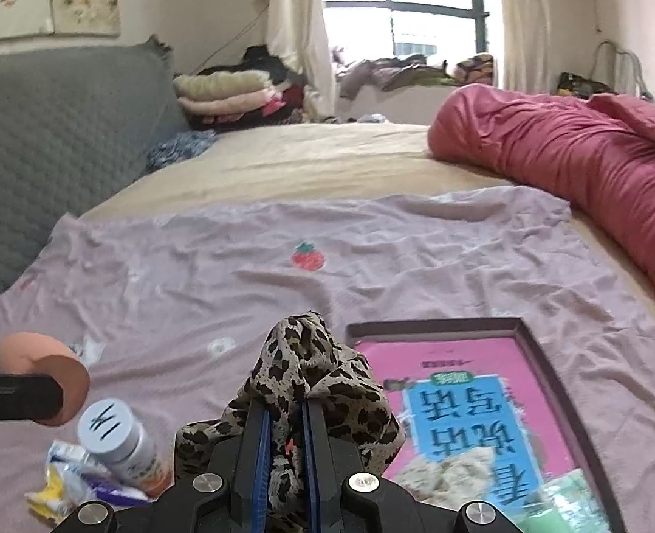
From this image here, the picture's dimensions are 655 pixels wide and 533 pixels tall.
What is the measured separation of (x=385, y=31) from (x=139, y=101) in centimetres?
271.6

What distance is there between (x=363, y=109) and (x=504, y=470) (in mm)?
2932

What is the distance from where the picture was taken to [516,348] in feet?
1.353

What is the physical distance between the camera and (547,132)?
86.7cm

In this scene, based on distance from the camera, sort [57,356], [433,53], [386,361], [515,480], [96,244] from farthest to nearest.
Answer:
1. [433,53]
2. [96,244]
3. [386,361]
4. [515,480]
5. [57,356]

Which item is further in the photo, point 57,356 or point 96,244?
point 96,244

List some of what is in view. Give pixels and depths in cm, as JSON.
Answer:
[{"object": "pale scrunchie", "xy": [446, 473], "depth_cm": 22.5}, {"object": "leopard scrunchie", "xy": [313, 375], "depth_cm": 11.7}, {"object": "tray", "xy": [554, 369], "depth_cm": 34.2}]

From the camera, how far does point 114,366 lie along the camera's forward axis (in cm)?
40.0

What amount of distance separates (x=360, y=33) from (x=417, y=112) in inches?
42.50

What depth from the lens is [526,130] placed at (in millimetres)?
934

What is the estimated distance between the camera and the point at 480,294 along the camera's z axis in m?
0.502

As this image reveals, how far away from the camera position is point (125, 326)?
485mm

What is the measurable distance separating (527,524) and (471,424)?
13.7cm

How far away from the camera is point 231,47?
2.471 meters

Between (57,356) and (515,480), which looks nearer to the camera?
(57,356)

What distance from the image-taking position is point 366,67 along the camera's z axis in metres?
2.705

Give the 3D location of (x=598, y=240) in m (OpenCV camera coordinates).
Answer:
(0.623, -0.080, 0.693)

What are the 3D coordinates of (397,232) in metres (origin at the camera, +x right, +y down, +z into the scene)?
(0.129, -0.065, 0.688)
